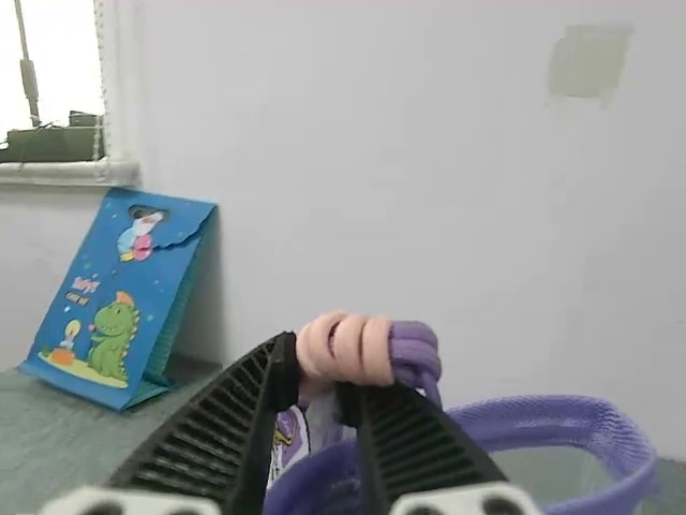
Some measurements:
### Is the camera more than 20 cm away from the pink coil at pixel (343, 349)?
No

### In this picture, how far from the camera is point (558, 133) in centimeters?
About 46.1 cm

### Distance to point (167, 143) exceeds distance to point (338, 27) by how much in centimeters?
About 11.2 cm

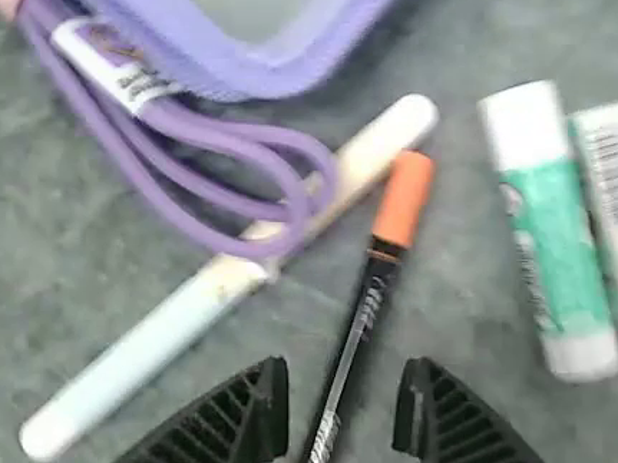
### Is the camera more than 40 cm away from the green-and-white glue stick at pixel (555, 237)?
No

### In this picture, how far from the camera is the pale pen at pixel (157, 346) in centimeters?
About 17.2 cm

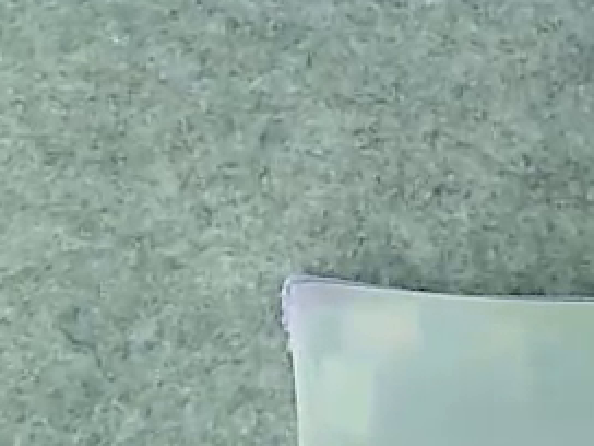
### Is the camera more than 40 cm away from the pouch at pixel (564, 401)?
No

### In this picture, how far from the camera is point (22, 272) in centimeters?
About 29.8 cm

